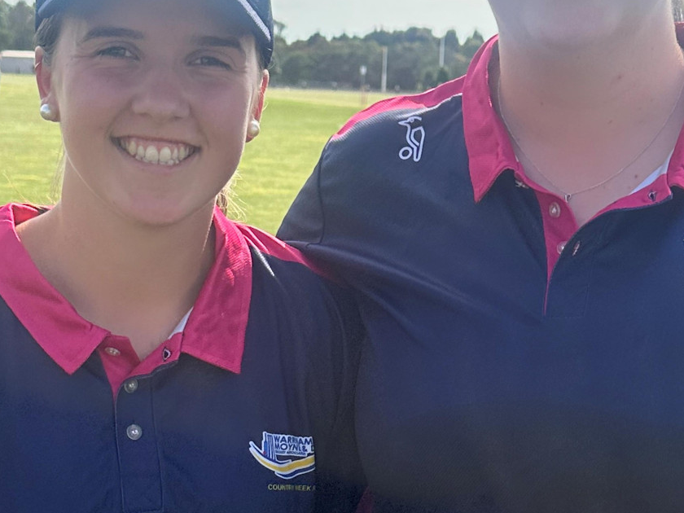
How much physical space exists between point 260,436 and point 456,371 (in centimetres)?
40

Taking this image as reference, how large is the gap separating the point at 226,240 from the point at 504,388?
70 cm

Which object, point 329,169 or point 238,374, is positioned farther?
point 329,169

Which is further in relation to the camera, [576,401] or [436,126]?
[436,126]

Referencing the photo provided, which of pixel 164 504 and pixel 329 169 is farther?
pixel 329 169

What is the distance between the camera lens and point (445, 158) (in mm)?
2385

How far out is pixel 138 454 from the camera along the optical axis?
2.07 m

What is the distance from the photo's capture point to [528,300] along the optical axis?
209cm

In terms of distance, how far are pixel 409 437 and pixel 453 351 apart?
0.19 meters

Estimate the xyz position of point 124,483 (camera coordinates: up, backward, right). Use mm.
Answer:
(-400, -2049, -384)

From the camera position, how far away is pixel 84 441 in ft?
6.79

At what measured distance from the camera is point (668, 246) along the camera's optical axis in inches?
81.2

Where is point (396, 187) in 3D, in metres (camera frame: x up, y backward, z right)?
(0.15, -2.45, 0.12)

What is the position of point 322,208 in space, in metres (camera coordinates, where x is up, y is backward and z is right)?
(0.11, -2.68, -0.04)

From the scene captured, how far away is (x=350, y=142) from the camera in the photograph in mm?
2625

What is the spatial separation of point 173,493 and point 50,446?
9.1 inches

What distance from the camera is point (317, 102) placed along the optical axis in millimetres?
56432

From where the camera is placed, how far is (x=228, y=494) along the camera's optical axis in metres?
2.12

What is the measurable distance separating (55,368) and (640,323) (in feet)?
3.47

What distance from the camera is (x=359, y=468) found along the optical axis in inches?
94.9

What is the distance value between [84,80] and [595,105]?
1021 millimetres
